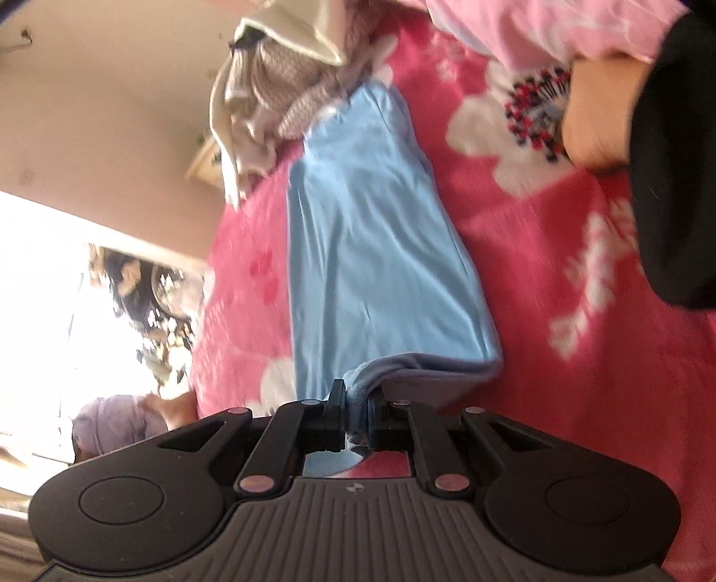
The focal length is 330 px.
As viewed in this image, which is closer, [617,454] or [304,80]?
[617,454]

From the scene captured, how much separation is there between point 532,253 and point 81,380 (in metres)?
3.421

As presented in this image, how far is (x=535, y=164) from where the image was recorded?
0.230m

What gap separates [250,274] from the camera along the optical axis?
58.1cm

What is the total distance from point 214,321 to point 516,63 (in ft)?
2.206

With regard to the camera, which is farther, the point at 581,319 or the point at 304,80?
the point at 304,80

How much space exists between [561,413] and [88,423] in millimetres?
1411

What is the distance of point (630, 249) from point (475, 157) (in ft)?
0.558

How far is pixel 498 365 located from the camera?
206 mm

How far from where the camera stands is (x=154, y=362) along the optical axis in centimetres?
195.3

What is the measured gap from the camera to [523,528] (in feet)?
0.139

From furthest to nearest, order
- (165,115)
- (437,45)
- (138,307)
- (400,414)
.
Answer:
1. (138,307)
2. (165,115)
3. (437,45)
4. (400,414)

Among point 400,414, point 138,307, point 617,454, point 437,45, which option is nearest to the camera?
point 400,414

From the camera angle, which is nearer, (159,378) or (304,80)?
(304,80)

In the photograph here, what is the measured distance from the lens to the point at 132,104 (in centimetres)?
130.9

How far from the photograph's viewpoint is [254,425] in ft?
0.282

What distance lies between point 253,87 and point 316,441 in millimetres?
641

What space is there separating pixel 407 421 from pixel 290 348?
0.345 metres

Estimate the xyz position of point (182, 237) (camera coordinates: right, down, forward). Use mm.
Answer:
(-921, -374, 1568)

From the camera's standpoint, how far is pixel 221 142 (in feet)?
1.962

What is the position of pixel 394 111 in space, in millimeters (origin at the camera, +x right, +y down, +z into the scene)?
(45, -240, 358)

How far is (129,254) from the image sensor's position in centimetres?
158.5

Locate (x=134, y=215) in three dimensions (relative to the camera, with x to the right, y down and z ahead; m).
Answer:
(-1.137, -0.472, 1.388)
